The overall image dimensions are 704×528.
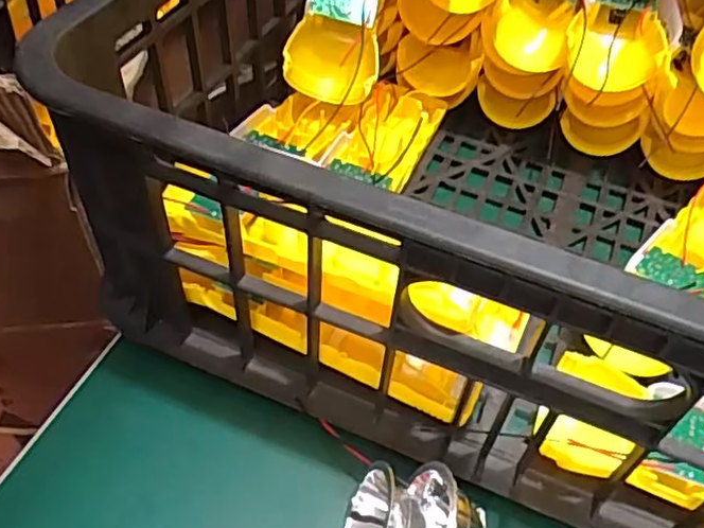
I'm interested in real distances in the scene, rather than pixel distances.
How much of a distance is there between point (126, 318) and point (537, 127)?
276 millimetres

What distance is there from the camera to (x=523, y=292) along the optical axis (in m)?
0.198

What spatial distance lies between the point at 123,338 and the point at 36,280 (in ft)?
0.825

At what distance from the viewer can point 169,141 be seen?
0.683 ft

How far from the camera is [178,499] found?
0.270 metres

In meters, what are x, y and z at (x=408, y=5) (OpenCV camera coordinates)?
(0.034, -0.151, 0.400)

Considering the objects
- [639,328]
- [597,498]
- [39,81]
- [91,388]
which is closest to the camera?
[639,328]

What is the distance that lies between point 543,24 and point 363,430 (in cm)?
26.9

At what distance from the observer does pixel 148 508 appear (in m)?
0.267

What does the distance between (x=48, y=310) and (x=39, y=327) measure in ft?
0.081

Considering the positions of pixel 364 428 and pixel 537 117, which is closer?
pixel 364 428

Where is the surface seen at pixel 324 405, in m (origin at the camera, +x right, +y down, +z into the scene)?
(-0.012, 0.063, 0.294)

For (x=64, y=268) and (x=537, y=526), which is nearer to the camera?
(x=537, y=526)

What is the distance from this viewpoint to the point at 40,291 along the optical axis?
0.533 meters

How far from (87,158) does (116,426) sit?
115mm

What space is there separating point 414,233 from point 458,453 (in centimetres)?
13.1

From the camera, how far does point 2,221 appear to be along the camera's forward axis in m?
0.464

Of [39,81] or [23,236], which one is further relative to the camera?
[23,236]

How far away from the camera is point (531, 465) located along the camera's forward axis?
27.7cm

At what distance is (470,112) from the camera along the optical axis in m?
0.445

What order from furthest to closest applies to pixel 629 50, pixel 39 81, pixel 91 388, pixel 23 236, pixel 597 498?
1. pixel 23 236
2. pixel 629 50
3. pixel 91 388
4. pixel 597 498
5. pixel 39 81

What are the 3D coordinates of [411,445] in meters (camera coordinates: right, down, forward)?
(0.026, 0.079, 0.286)

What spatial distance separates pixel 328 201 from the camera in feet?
0.646
